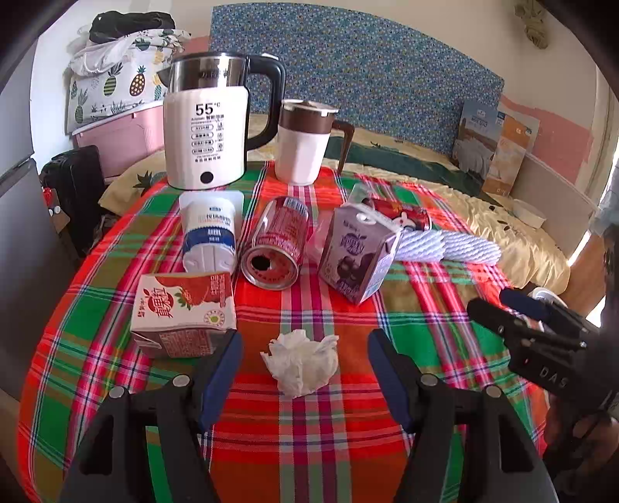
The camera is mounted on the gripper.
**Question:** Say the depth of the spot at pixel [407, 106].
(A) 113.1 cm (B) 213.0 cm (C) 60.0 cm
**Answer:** A

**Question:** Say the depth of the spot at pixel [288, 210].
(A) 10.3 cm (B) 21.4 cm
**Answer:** B

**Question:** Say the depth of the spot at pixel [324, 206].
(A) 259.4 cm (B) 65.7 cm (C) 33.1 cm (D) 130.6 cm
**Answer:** C

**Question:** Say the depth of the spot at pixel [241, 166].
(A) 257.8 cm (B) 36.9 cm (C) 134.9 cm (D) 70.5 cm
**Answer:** B

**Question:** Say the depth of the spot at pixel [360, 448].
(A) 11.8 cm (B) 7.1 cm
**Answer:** A

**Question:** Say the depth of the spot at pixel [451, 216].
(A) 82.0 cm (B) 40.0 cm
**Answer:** B

